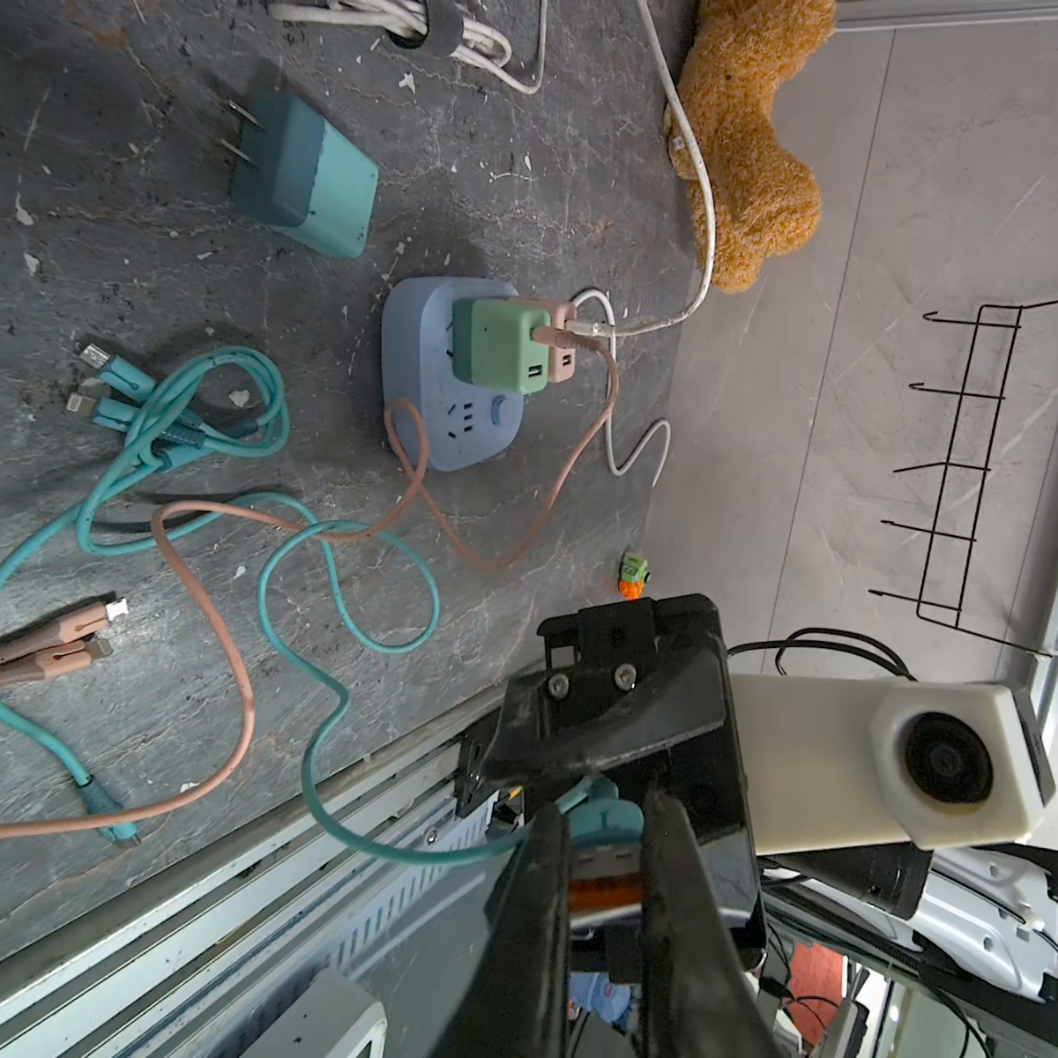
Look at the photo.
Input: If the green adapter near (x=498, y=353) and the loose teal adapter near (x=304, y=177) were packed in a box in reverse order from how the photo shows them, which side would the loose teal adapter near (x=304, y=177) be on, left or right?
Output: right
Input: Which sideways nudge to the loose teal adapter near (x=304, y=177) is the risky one with the green adapter near (x=498, y=353) nearby, right or left from the camera's view?
Output: right
Input: Would an on-camera flash light the loose teal adapter near (x=304, y=177) more strongly than the blue power strip?
Output: yes
Input: If this photo were flipped upside down, would the loose teal adapter near (x=304, y=177) appear below the blue power strip?
Output: yes
